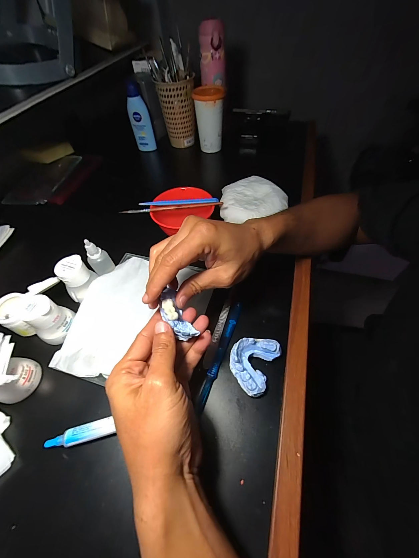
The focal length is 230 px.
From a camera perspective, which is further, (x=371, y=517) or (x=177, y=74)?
(x=177, y=74)

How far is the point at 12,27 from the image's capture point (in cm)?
45.5

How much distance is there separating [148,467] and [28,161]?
70.8cm

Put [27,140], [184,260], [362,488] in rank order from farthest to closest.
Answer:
[27,140], [362,488], [184,260]

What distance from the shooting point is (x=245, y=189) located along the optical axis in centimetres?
43.7

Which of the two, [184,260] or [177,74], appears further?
[177,74]

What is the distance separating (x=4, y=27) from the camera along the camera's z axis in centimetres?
45.0

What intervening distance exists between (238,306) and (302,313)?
0.087 metres

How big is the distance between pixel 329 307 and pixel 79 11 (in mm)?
1399

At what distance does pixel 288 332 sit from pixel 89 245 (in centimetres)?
30.6

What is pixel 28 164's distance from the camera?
56.5cm

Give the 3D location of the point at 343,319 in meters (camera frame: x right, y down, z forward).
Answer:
(0.699, 0.211, 1.201)

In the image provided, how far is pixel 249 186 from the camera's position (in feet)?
1.445

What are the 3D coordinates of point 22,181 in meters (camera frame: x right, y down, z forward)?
(-0.454, -0.237, 0.560)

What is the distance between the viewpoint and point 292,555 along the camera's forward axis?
195mm

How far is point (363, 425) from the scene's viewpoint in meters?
0.469

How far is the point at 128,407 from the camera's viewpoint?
17.4cm

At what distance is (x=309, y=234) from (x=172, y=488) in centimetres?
29.9

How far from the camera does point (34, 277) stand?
47.1 centimetres

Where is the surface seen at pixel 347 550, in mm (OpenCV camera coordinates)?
(218, 430, 365)

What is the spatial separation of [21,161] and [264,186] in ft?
1.900

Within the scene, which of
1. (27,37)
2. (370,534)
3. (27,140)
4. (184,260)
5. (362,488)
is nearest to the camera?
(184,260)
